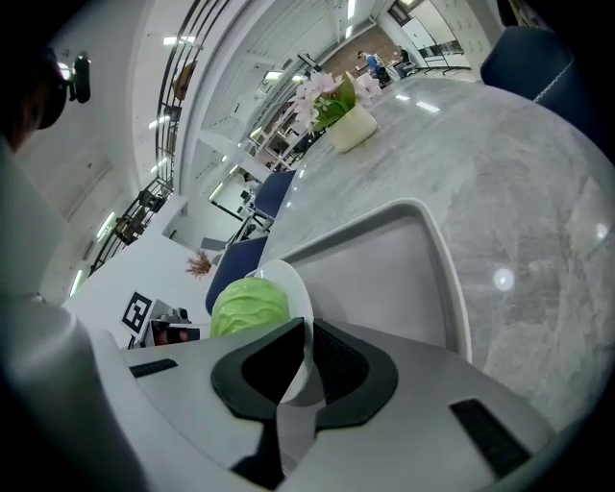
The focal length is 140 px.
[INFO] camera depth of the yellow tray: Not in frame
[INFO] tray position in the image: 384,269
